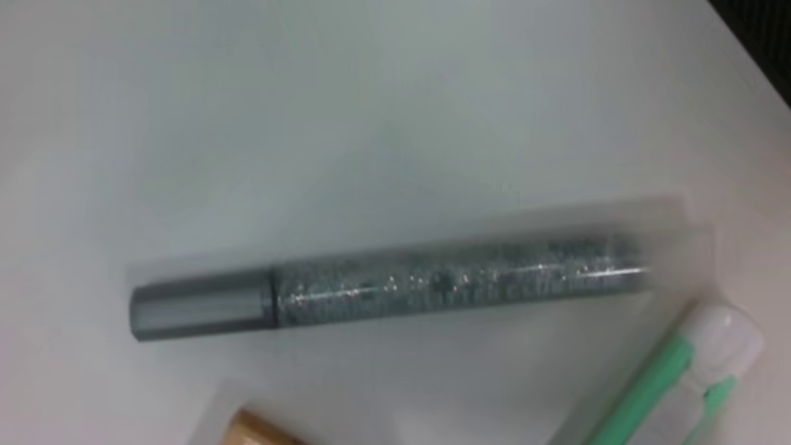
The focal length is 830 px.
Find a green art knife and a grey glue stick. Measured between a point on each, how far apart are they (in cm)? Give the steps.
Green art knife: pixel (665, 390), depth: about 18.2 cm
Grey glue stick: pixel (404, 288), depth: about 18.7 cm
Difference in the image plane: about 6.0 cm
Depth difference = 18.7 - 18.2 = 0.5 cm
Straight-line distance = sqrt(difference in the image plane^2 + depth difference^2) = sqrt(6.0^2 + 0.5^2) = 6.0 cm
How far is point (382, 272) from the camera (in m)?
0.19
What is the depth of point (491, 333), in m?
0.19
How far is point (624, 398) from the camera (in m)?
0.19
